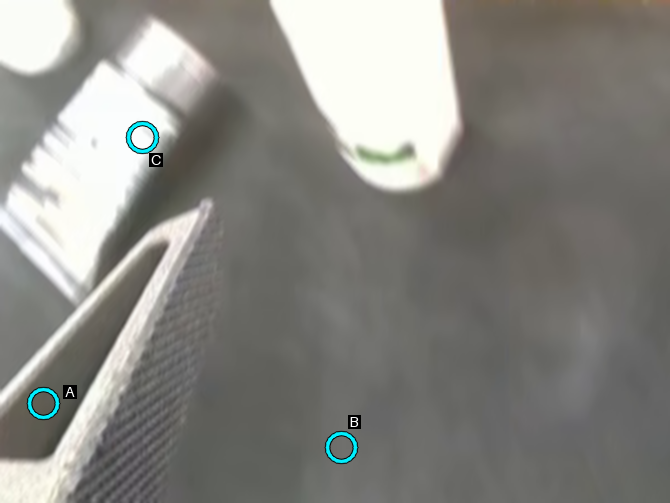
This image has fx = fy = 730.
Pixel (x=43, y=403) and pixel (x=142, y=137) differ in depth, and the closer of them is pixel (x=43, y=403).
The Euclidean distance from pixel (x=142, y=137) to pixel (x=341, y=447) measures 0.17 m.
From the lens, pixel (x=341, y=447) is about 0.29 m away.
